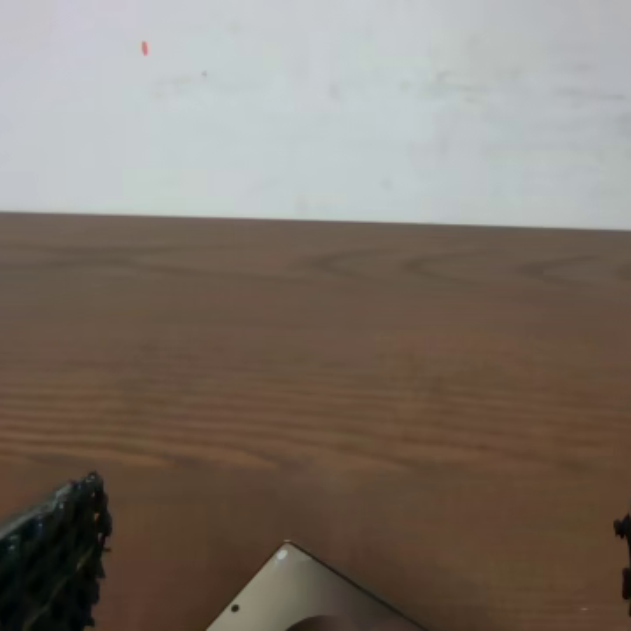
Prompt: From where the fingers are now, what move reaches the phone? Give all three directions.
A: 35 millimeters right, then 145 millimeters up, then 96 millimeters forward B: 35 millimeters right, then 145 millimeters down, then 96 millimeters forward C: 35 millimeters left, then 145 millimeters down, then 96 millimeters forward D: 35 millimeters left, then 145 millimeters up, then 96 millimeters forward
Response: C: 35 millimeters left, then 145 millimeters down, then 96 millimeters forward

